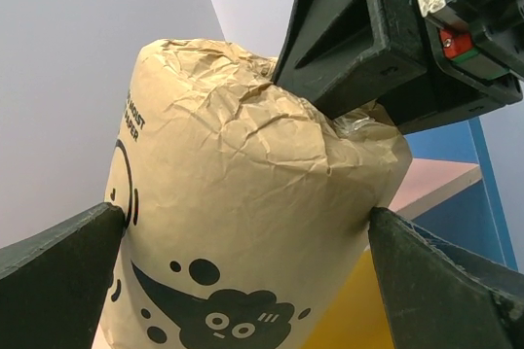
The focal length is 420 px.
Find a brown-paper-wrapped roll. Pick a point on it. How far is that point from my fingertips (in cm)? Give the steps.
Where the fingertips would meet: pixel (243, 214), depth: about 14.9 cm
Brown-paper-wrapped roll: pixel (249, 181), depth: about 11.4 cm
Ahead = object depth - fingertip depth = 11.4 - 14.9 = -3.5 cm
Right of the fingertips: about 0.3 cm
Down from the fingertips: about -1.3 cm
Straight-line distance = sqrt(ahead^2 + right^2 + down^2) = sqrt((-3.5)^2 + 0.3^2 + (-1.3)^2) = 3.7 cm
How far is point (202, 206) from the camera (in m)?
0.119
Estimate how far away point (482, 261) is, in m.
0.094
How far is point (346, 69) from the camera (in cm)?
12.1
